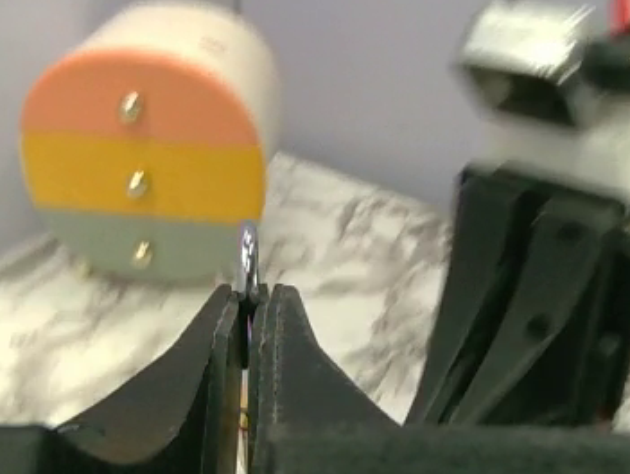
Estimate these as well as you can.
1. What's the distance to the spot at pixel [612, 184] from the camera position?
24.4 cm
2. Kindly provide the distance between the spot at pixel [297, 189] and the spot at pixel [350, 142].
11.7 cm
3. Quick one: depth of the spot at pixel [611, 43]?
21.9 cm
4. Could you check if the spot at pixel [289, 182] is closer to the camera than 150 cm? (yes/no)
yes
